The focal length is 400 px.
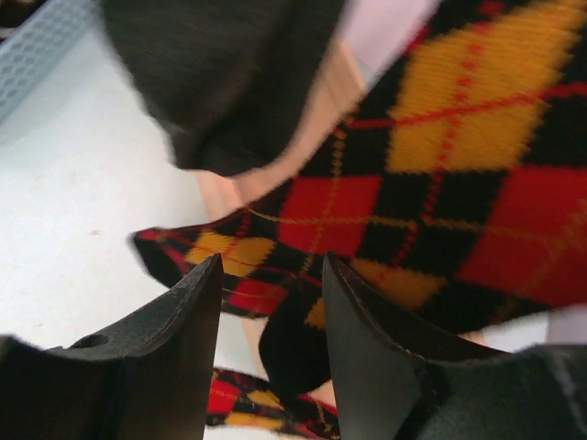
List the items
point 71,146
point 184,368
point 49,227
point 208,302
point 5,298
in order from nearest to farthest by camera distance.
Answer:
point 184,368 < point 208,302 < point 5,298 < point 49,227 < point 71,146

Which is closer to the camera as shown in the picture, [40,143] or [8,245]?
[8,245]

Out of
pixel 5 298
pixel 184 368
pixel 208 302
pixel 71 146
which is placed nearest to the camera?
pixel 184 368

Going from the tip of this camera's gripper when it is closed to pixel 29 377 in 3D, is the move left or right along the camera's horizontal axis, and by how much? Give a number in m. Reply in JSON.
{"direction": "left", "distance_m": 0.016}

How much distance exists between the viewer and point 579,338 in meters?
0.57

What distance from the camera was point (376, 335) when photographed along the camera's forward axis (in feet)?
0.25

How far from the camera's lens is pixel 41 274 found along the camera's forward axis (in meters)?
0.32

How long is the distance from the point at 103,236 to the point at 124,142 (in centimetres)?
10.3

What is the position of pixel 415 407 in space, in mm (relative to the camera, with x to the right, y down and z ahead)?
(16, 25, 54)

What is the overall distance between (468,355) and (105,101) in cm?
42.9

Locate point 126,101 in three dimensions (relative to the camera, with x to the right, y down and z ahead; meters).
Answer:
(-0.179, -0.127, 0.412)

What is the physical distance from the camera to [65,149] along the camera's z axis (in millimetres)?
364

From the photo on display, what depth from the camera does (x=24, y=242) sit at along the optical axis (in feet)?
1.05

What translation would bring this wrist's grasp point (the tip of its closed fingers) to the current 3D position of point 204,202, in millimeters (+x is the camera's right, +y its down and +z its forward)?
(-83, -35, 253)

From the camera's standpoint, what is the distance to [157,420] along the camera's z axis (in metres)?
0.07

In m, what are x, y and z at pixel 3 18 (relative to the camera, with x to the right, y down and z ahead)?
(-0.231, -0.161, 0.301)

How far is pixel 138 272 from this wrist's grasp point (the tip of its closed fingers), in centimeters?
24.2

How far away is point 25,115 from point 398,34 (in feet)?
1.57

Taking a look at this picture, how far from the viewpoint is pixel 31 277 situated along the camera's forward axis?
0.31 meters

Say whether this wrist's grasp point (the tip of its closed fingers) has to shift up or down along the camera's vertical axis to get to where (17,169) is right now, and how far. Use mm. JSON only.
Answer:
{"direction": "up", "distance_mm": 62}

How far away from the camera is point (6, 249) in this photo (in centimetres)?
31.1

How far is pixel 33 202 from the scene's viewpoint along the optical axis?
33.4cm

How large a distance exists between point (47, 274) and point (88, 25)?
27.9cm

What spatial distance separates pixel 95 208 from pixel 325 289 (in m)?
0.29

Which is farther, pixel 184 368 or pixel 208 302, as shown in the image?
pixel 208 302

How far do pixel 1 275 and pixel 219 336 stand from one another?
0.19m

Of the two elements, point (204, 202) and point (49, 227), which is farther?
point (204, 202)
